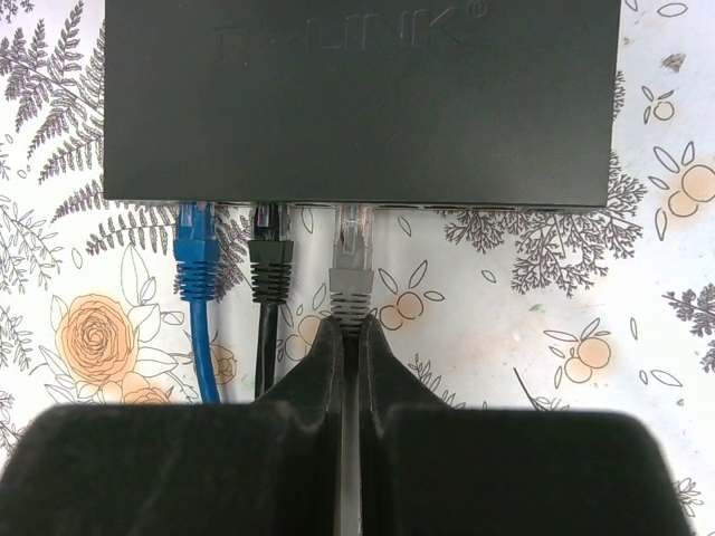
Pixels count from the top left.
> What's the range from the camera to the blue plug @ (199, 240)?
roughly 154 mm
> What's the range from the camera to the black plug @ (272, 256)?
roughly 147 mm
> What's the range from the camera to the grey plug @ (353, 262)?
roughly 144 mm
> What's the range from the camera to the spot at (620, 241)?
roughly 136 mm
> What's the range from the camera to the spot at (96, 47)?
roughly 178 mm
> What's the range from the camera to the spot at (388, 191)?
roughly 128 mm
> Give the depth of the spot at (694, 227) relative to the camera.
roughly 131 mm
